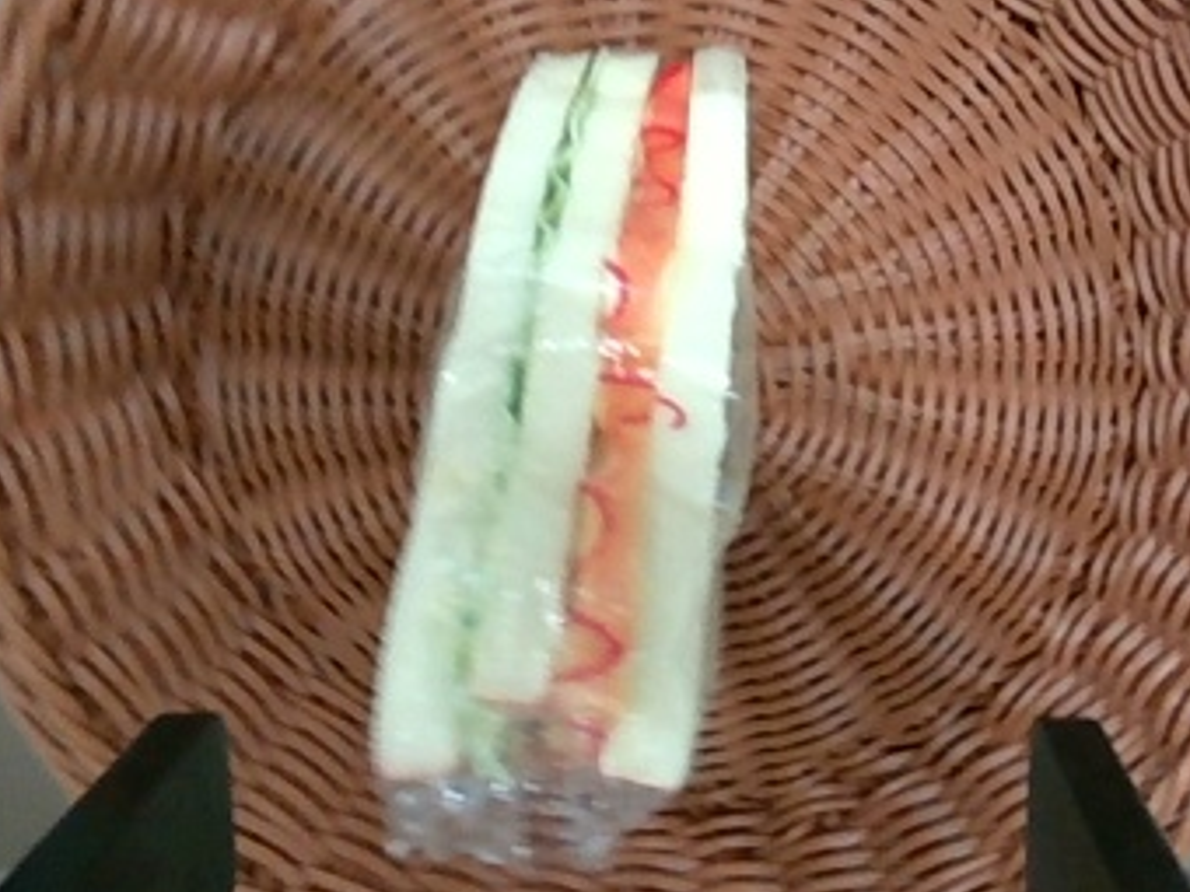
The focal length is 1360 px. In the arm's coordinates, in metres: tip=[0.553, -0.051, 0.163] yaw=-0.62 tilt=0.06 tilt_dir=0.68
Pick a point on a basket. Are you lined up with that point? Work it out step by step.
Basket: at (1013, 145)
Spot straight below the gripper: (657, 604)
Error right in the picture: about 0.077 m
Error up in the picture: about 0.072 m
Picture right, in the arm's axes = (cos(yaw), sin(yaw)) = (cos(-0.62), sin(-0.62)) = (0.814, -0.581)
Picture up, in the arm's axes = (-sin(yaw), cos(yaw)) = (0.581, 0.814)
Move = error right * picture right + error up * picture up = 0.077 * (0.814, -0.581) + 0.072 * (0.581, 0.814) = (0.105, 0.014) m
Target = tip + move = (0.553, -0.051) + (0.105, 0.014) = (0.658, -0.037) m
Distance to move = sqrt(0.105^2 + 0.014^2) = 0.106 m
Lined up (within 0.02 m)? 0.106 >= 0.02, so no
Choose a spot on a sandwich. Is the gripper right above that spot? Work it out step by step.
Sandwich: at (579, 463)
Spot straight below the gripper: (657, 604)
Error right in the picture: about -0.013 m
Error up in the picture: about 0.020 m
Picture right, in the arm's axes = (cos(yaw), sin(yaw)) = (cos(-0.62), sin(-0.62)) = (0.814, -0.581)
Picture up, in the arm's axes = (-sin(yaw), cos(yaw)) = (0.581, 0.814)
Move = error right * picture right + error up * picture up = -0.013 * (0.814, -0.581) + 0.020 * (0.581, 0.814) = (0.001, 0.024) m
Target = tip + move = (0.553, -0.051) + (0.001, 0.024) = (0.554, -0.027) m
Distance to move = sqrt(0.001^2 + 0.024^2) = 0.024 m
Lined up (within 0.02 m)? 0.024 >= 0.02, so no
